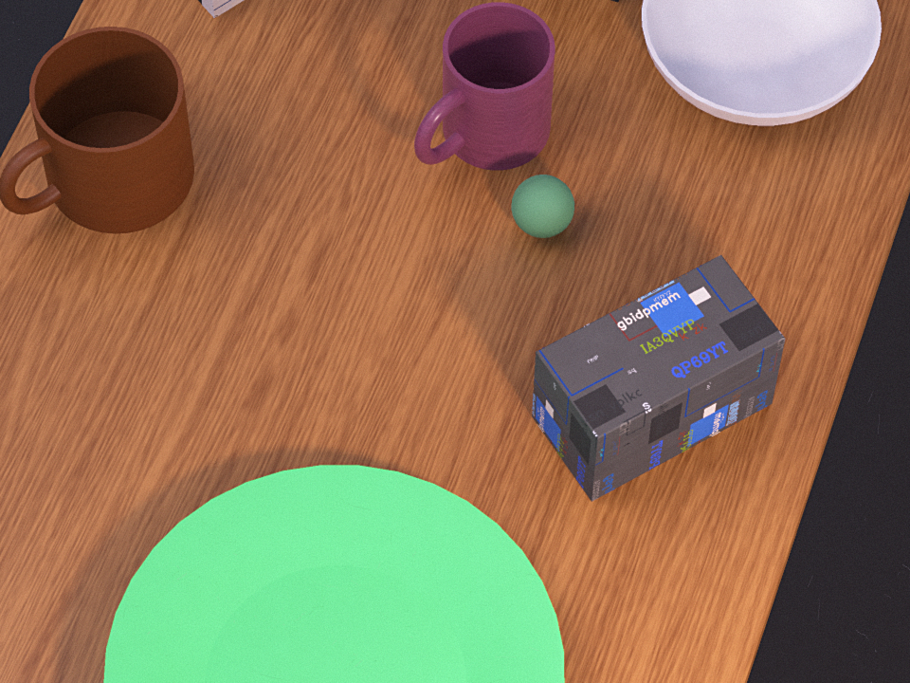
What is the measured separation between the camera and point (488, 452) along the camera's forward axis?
1692 mm

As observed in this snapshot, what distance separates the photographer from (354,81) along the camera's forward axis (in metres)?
1.826

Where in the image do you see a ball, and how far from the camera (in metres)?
(542,206), 1.736 metres

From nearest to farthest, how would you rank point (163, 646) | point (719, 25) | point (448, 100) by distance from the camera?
1. point (163, 646)
2. point (448, 100)
3. point (719, 25)

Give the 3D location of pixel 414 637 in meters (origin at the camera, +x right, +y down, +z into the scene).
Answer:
(-0.023, 0.167, 1.627)

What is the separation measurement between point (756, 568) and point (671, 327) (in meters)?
0.147

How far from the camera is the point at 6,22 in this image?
2.933 meters

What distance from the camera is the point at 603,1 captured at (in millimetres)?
1858

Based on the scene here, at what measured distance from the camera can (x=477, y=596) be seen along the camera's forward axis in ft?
5.356

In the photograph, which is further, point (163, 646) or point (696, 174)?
point (696, 174)

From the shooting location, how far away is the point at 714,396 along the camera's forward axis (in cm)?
165.2

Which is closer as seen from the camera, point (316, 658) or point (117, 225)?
point (316, 658)

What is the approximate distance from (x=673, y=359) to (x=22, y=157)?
0.402 m

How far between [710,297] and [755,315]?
0.092ft

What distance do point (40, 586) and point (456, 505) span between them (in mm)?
241

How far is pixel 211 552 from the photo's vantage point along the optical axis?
64.59 inches

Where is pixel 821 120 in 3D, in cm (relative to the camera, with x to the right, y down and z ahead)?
(22.9, -13.8, 181.2)

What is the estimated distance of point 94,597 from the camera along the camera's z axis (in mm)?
1643
